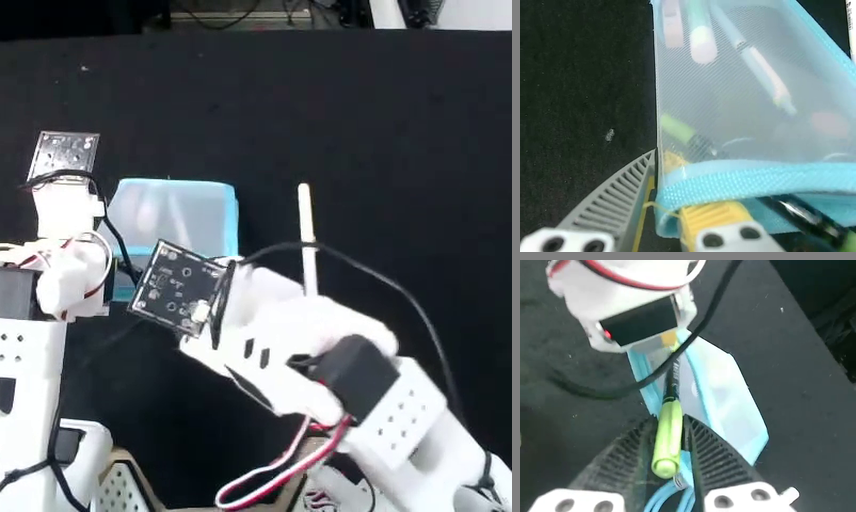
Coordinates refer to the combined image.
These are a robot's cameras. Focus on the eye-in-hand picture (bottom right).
Operator: So which is further, the green pen at (667, 441) or point (549, 323)?
A) point (549, 323)
B) the green pen at (667, 441)
Robot: A
Operator: So which is further, point (813, 349) or point (674, 441)?
A) point (674, 441)
B) point (813, 349)
Robot: B
Operator: So which is further, point (722, 493) or point (703, 343)?
A) point (722, 493)
B) point (703, 343)
Robot: B
Operator: So which is further, point (822, 345) or point (804, 268)?
A) point (804, 268)
B) point (822, 345)
Robot: A
Operator: What's the distance between point (822, 345) and the green pen at (667, 441)?
A) 174.3 centimetres
B) 42.5 centimetres
C) 86.0 centimetres
D) 21.0 centimetres
Robot: B
Operator: Estimate the real-world distance between point (722, 493) and point (549, 323).
A) 50.9 centimetres
B) 89.5 centimetres
C) 28.9 centimetres
D) 157.3 centimetres
Robot: C
